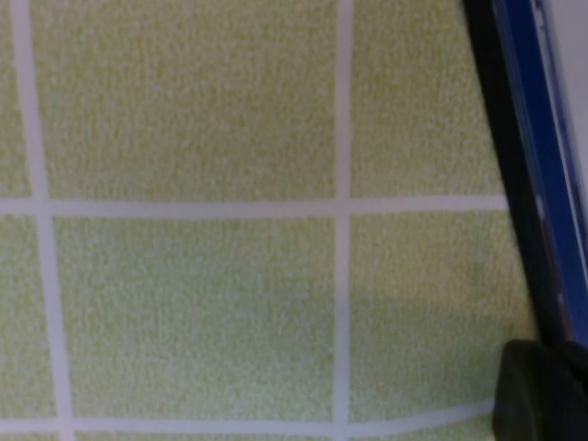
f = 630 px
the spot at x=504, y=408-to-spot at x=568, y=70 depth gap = 0.9 inches
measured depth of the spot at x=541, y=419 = 3.3 inches
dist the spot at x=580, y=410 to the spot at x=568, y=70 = 2.9 inches
